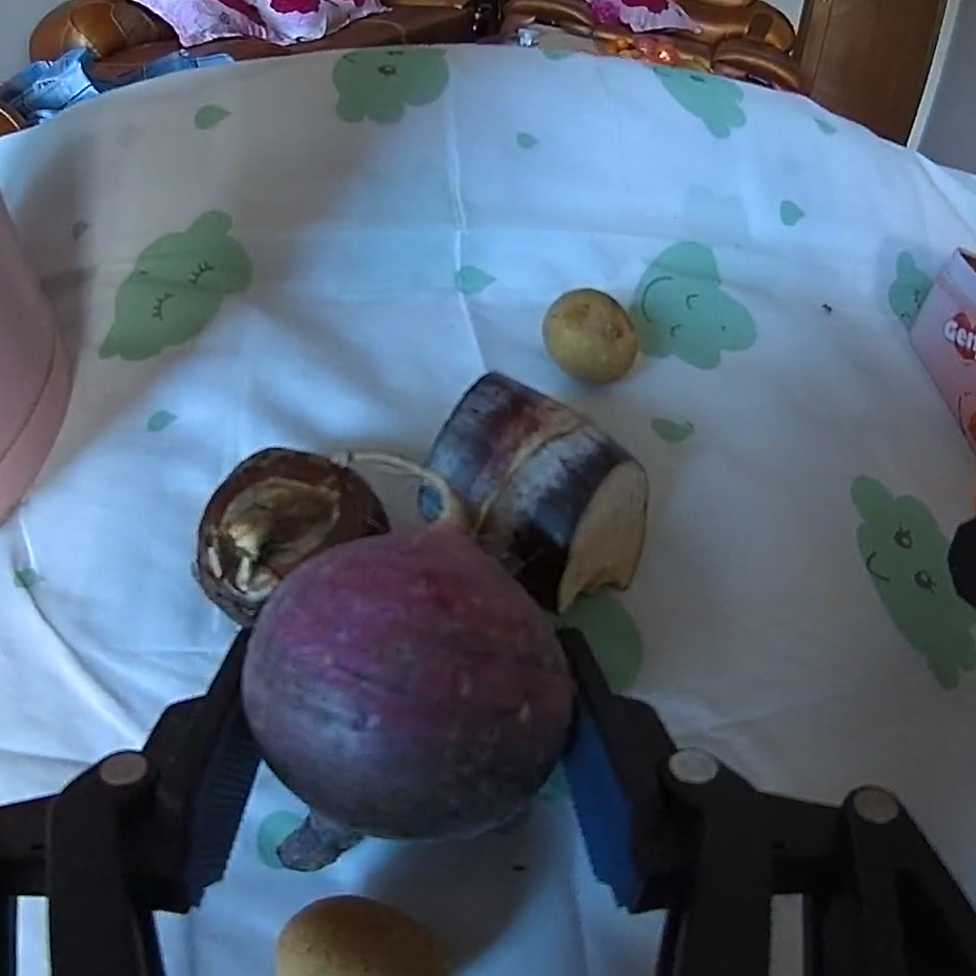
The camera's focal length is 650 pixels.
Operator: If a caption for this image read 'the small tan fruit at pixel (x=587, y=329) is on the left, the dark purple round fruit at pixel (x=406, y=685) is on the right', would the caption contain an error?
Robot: yes
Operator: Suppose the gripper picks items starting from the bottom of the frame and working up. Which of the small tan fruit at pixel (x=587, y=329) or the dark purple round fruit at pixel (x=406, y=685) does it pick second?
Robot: the small tan fruit
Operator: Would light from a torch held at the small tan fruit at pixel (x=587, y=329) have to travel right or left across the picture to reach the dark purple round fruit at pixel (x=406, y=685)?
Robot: left
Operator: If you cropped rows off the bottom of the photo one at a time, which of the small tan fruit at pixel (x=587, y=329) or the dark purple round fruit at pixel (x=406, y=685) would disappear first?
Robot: the dark purple round fruit
